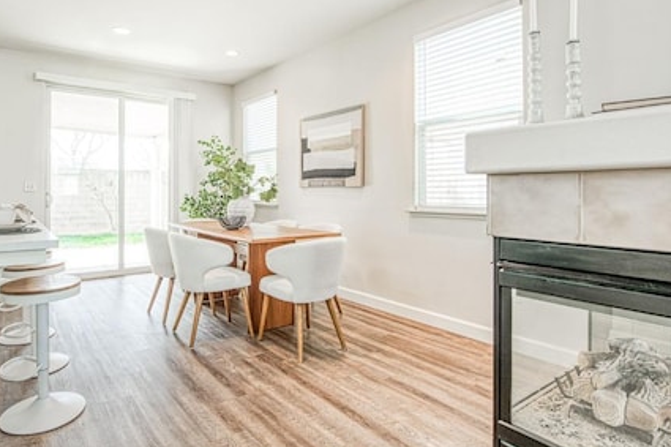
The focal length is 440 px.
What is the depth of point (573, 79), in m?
1.482
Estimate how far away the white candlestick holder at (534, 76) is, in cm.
158.0
